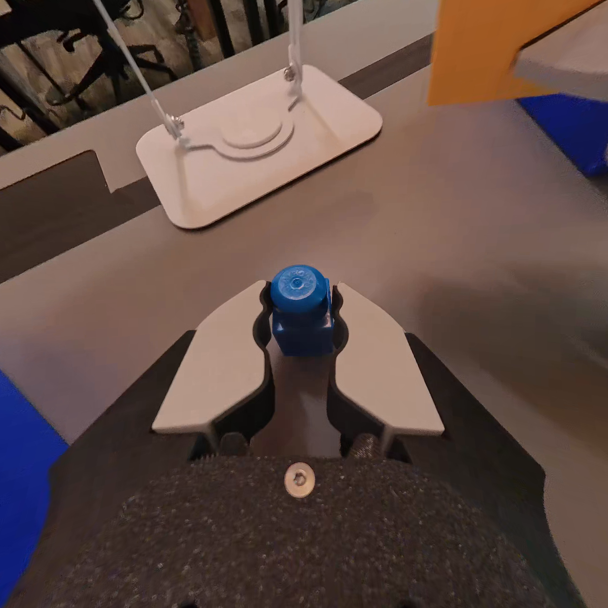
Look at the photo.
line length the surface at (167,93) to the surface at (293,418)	40.6 cm
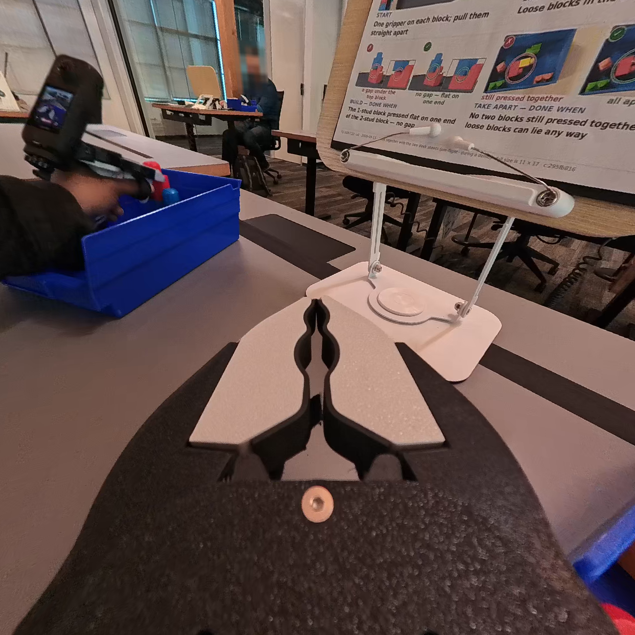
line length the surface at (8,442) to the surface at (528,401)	43.4 cm
